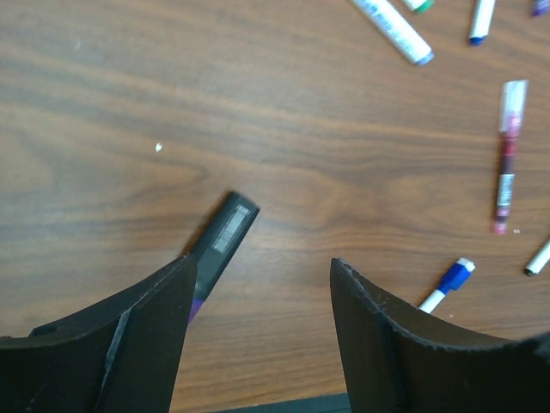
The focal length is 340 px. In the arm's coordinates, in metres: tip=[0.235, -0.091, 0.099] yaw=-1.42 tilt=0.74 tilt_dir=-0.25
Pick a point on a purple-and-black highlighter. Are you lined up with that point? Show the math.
Purple-and-black highlighter: at (226, 230)
Spot straight below the gripper: (227, 227)
Gap right in the image: about 0.000 m
Gap up in the image: about -0.002 m
Image right, in the arm's axes = (cos(yaw), sin(yaw)) = (cos(-1.42), sin(-1.42)) = (0.150, -0.989)
Image up, in the arm's axes = (-sin(yaw), cos(yaw)) = (0.989, 0.150)
Move = gap right * image right + gap up * image up = 0.000 * (0.150, -0.989) + (-0.002) * (0.989, 0.150) = (-0.002, 0.000) m
Goal = tip + move = (0.235, -0.091) + (-0.002, 0.000) = (0.233, -0.091) m
Distance to move = sqrt((-0.002)^2 + 0.000^2) = 0.002 m
Lined up (within 0.02 m)? 0.002 < 0.02, so yes
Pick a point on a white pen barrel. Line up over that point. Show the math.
White pen barrel: at (436, 297)
Spot straight below the gripper: (227, 227)
Gap right in the image: about 0.194 m
Gap up in the image: about -0.081 m
Image right, in the arm's axes = (cos(yaw), sin(yaw)) = (cos(-1.42), sin(-1.42)) = (0.150, -0.989)
Image up, in the arm's axes = (-sin(yaw), cos(yaw)) = (0.989, 0.150)
Move = gap right * image right + gap up * image up = 0.194 * (0.150, -0.989) + (-0.081) * (0.989, 0.150) = (-0.051, -0.204) m
Goal = tip + move = (0.235, -0.091) + (-0.051, -0.204) = (0.184, -0.295) m
Distance to move = sqrt((-0.051)^2 + (-0.204)^2) = 0.210 m
Already lined up (within 0.02 m)? 0.210 >= 0.02, so no
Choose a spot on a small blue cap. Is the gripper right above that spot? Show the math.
Small blue cap: at (459, 273)
Spot straight below the gripper: (227, 227)
Gap right in the image: about 0.215 m
Gap up in the image: about -0.060 m
Image right, in the arm's axes = (cos(yaw), sin(yaw)) = (cos(-1.42), sin(-1.42)) = (0.150, -0.989)
Image up, in the arm's axes = (-sin(yaw), cos(yaw)) = (0.989, 0.150)
Move = gap right * image right + gap up * image up = 0.215 * (0.150, -0.989) + (-0.060) * (0.989, 0.150) = (-0.027, -0.222) m
Goal = tip + move = (0.235, -0.091) + (-0.027, -0.222) = (0.208, -0.313) m
Distance to move = sqrt((-0.027)^2 + (-0.222)^2) = 0.224 m
Lined up (within 0.02 m)? 0.224 >= 0.02, so no
